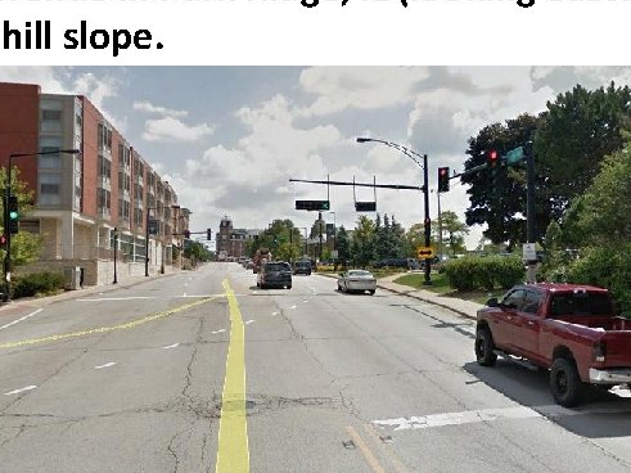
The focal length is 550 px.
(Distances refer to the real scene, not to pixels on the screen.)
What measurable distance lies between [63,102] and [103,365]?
47.4 meters

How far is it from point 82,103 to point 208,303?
38.1 metres

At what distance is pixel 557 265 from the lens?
21518 millimetres

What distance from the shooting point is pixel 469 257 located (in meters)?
28.6

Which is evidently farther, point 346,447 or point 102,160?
point 102,160

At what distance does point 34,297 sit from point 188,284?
1282cm

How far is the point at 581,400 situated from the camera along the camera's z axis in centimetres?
845

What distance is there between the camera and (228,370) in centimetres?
1016

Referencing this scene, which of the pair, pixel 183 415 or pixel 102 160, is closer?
pixel 183 415

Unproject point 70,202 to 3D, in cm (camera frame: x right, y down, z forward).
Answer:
(-2321, -322, 4989)

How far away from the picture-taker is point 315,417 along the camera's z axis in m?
7.38

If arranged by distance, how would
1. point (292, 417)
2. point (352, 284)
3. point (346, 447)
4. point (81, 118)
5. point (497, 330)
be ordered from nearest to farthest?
point (346, 447)
point (292, 417)
point (497, 330)
point (352, 284)
point (81, 118)

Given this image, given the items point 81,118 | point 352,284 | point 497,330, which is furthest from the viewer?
point 81,118

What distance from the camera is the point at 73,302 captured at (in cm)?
2716

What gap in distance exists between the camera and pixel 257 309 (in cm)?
2196

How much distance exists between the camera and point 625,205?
591 inches

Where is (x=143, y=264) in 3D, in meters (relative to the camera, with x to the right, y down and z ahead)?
(-23.38, 3.76, 72.26)

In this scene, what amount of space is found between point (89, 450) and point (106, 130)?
200ft

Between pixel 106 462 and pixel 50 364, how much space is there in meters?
6.25

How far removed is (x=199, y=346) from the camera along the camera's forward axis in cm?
1286

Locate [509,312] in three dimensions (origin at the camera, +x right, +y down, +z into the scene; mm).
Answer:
(3626, 1449, 10635)

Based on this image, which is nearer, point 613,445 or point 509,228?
point 613,445

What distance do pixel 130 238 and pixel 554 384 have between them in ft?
229
